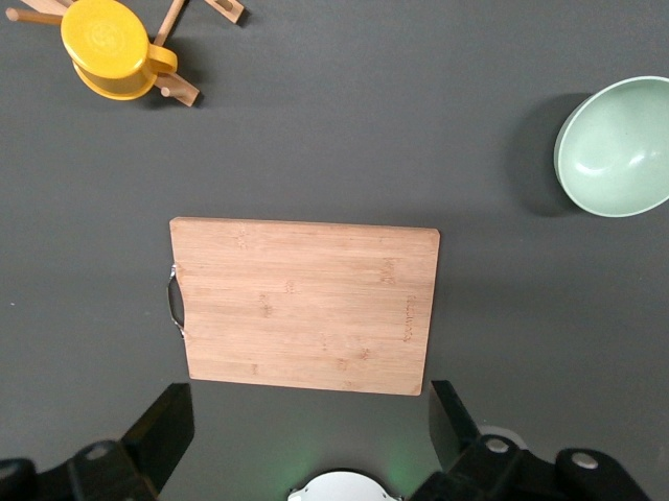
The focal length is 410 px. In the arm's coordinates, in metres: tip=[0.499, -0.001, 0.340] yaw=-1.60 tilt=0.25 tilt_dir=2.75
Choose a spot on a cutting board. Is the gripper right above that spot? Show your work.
Cutting board: at (298, 305)
Spot straight below the gripper: (354, 215)
Error right in the image: about -0.073 m
Error up in the image: about -0.117 m
Image right, in the arm's axes = (cos(yaw), sin(yaw)) = (cos(-1.60), sin(-1.60)) = (-0.029, -1.000)
Image up, in the arm's axes = (-sin(yaw), cos(yaw)) = (1.000, -0.029)
Move = error right * image right + error up * image up = -0.073 * (-0.029, -1.000) + (-0.117) * (1.000, -0.029) = (-0.115, 0.076) m
Target = tip + move = (0.499, -0.001) + (-0.115, 0.076) = (0.384, 0.075) m
Length of the move = sqrt((-0.115)^2 + 0.076^2) = 0.138 m
Lined up (within 0.02 m)? 0.138 >= 0.02, so no
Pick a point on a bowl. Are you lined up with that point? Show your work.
Bowl: at (612, 146)
Spot straight below the gripper: (354, 215)
Error right in the image: about 0.281 m
Error up in the image: about 0.078 m
Image right, in the arm's axes = (cos(yaw), sin(yaw)) = (cos(-1.60), sin(-1.60)) = (-0.029, -1.000)
Image up, in the arm's axes = (-sin(yaw), cos(yaw)) = (1.000, -0.029)
Move = error right * image right + error up * image up = 0.281 * (-0.029, -1.000) + 0.078 * (1.000, -0.029) = (0.070, -0.283) m
Target = tip + move = (0.499, -0.001) + (0.070, -0.283) = (0.569, -0.284) m
Length of the move = sqrt(0.070^2 + (-0.283)^2) = 0.292 m
Lined up (within 0.02 m)? 0.292 >= 0.02, so no
